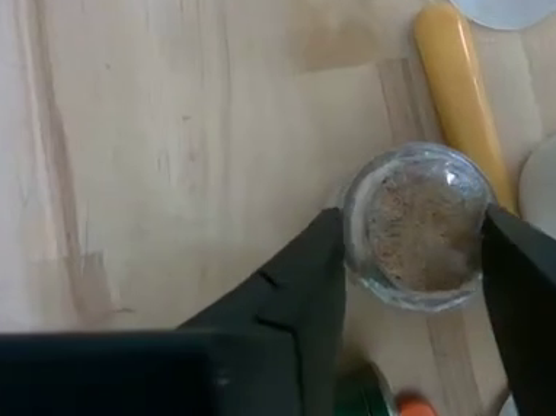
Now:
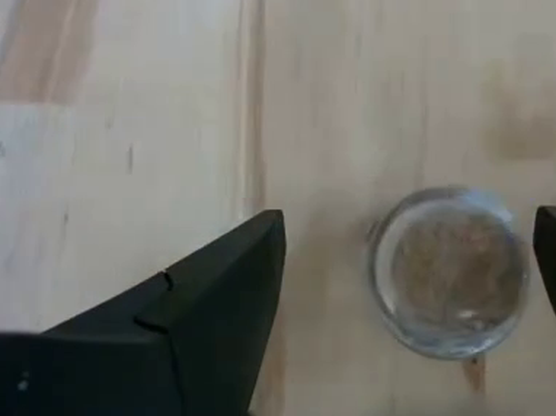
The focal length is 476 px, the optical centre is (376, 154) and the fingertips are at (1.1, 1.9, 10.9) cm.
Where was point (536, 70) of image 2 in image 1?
out of view
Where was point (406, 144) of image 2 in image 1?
[210, 72]
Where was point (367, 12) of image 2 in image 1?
out of view
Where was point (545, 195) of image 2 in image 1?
[367, 98]
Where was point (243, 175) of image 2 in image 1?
[39, 130]
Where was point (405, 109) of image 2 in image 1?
[204, 36]
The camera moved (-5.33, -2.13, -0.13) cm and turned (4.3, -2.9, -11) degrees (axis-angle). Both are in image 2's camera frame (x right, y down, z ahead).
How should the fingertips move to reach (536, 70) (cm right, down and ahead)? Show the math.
In image 1: out of view, so can't triangulate
Depth ≈ 17.8 cm
Right of the camera = (x − centre x) × depth / focal length = (536 − 376) × 17.8 / 476 = 6.0 cm
Down from the camera = (y − centre y) × depth / focal length = (70 − 154) × 17.8 / 476 = -3.1 cm
From the fingertips = (right, down, depth) − fingertips = (6.0, -3.1, 17.8) − (1.1, 1.9, 10.9) = (4.9, -5.0, 6.9) cm
Is that point where the fingertips would close? no
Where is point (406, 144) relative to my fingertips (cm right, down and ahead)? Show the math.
In image 1: (210, 72)
Lens distortion: small
Corrected for the turn = (210, 72) rotated by (-4.3, 2.9, 11) degrees = (253, 82)
Disparity in x = 253 − 406 = -153 px
Pixels from centre = 253 − 376 = -123 px
Depth = (focal length × move right − pixels from centre × move ahead) / disparity = (476 × (-5.33) − (-123) × (-0.13)) / (-153) = (-2537.08 − 15.99) / (-153) = -2553.07 / (-153) = 16.7 cm
Right of the camera = (x − centre x) × depth / focal length = (406 − 376) × 16.7 / 476 = 1.1 cm
Down from the camera = (y − centre y) × depth / focal length = (144 − 154) × 16.7 / 476 = -0.4 cm
From the fingertips = (right, down, depth) − fingertips = (1.1, -0.4, 16.7) − (1.1, 1.9, 10.9) = (0.0, -2.3, 5.8) cm
Is that point where the fingertips would close? no
